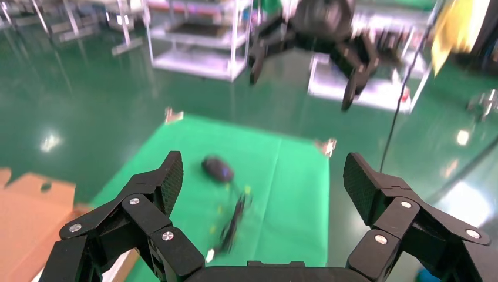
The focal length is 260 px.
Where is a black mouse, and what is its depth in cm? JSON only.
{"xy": [218, 168], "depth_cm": 64.8}
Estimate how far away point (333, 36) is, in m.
0.30
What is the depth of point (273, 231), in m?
0.56
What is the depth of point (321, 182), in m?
0.67
